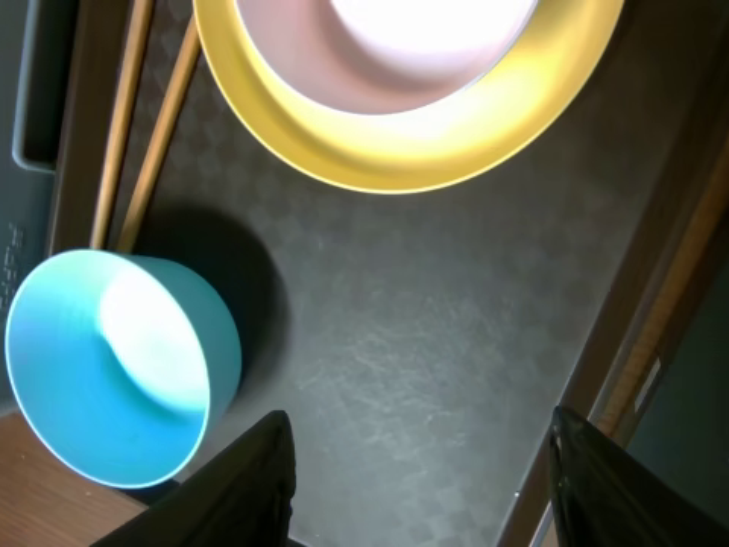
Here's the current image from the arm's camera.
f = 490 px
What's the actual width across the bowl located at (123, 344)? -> 0.115 metres
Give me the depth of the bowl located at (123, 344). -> 0.286 metres
